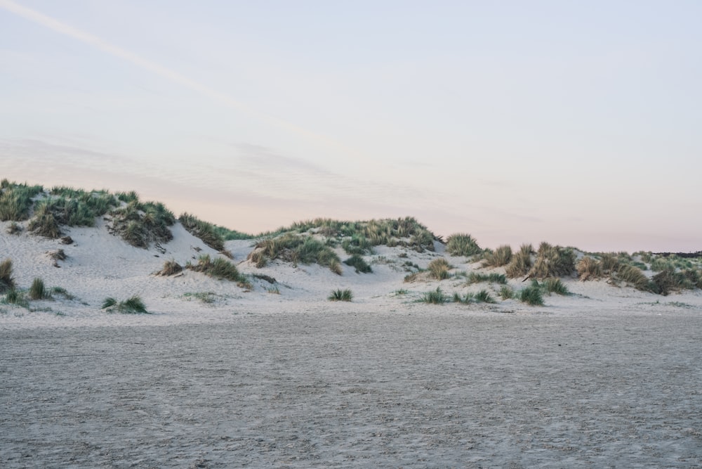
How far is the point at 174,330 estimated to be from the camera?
10.4 meters

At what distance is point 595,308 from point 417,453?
13.4m

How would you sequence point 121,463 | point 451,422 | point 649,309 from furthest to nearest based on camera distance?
point 649,309 → point 451,422 → point 121,463

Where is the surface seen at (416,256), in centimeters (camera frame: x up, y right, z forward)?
(-102, 309, 3128)

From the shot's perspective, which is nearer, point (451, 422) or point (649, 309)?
point (451, 422)

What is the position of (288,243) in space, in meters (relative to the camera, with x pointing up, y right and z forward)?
(-0.37, -2.51, 26.80)

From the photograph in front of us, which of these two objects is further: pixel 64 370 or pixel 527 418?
pixel 64 370

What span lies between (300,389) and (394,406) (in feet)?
3.25

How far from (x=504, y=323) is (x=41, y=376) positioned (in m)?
8.14

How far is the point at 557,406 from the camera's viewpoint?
16.5 ft

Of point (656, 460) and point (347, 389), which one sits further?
point (347, 389)

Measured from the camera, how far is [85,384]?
579 cm

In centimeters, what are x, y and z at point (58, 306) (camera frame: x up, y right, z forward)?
(-141, -574, 1305)

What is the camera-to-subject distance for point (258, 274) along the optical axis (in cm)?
1989

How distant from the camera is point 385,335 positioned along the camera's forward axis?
992 cm

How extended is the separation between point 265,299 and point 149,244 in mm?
9528

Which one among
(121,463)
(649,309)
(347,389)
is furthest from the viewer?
(649,309)

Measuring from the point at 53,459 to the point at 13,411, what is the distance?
1343 mm

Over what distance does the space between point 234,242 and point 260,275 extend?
14.3 meters

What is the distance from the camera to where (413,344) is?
8805 mm

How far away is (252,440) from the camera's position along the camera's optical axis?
159 inches

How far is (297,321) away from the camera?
12.1 m

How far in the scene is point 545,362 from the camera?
733cm
